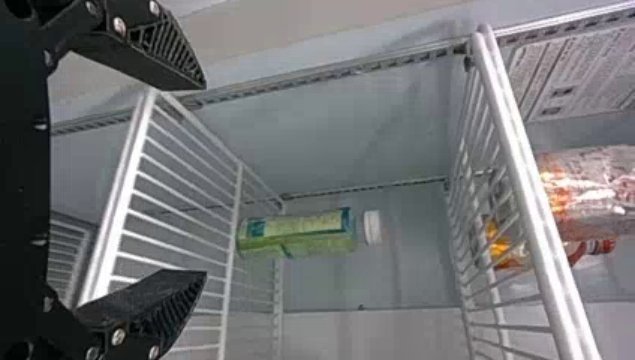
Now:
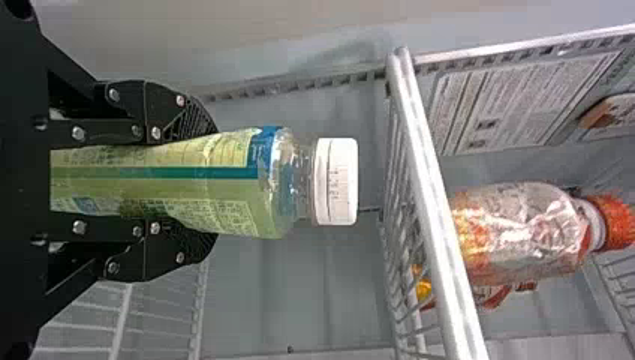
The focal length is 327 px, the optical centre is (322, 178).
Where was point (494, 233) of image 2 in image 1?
[576, 193]
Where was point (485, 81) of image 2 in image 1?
[565, 48]
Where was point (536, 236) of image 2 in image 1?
[620, 194]
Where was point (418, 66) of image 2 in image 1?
[498, 40]
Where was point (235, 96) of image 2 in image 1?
[323, 78]
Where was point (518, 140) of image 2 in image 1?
[597, 105]
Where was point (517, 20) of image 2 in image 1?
out of view
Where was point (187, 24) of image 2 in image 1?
[291, 18]
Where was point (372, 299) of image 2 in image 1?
[438, 264]
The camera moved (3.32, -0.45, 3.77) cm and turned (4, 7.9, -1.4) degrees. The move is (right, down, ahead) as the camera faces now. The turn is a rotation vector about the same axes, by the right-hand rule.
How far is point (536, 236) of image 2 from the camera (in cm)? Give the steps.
Same point in image 1: (620, 194)
Lens distortion: small
Corrected for the turn = (620, 194) rotated by (-4, -7.9, 1.4) degrees = (547, 220)
Disparity in y = 220 - 236 = -16 px
Pixels from centre = 220 - 178 = 42 px
Depth = (focal length · move down - pixels from centre · move ahead) / disparity = (327 · (-0.45) - 42 · 3.77) / (-16) = (-147.15 - 158.34) / (-16) = -305.49 / (-16) = 19.1 cm
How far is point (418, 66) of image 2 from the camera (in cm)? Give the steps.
Same point in image 1: (498, 40)
Lens distortion: small
Corrected for the turn = (498, 40) rotated by (-4, -7.9, 1.4) degrees = (443, 77)
Disparity in x = 443 - 418 = 25 px
Pixels from centre = 443 - 322 = 121 px
Depth = (focal length · move right - pixels from centre · move ahead) / disparity = (327 · 3.32 - 121 · 3.77) / 25 = (1085.64 - 456.17) / 25 = 629.47 / 25 = 25.2 cm
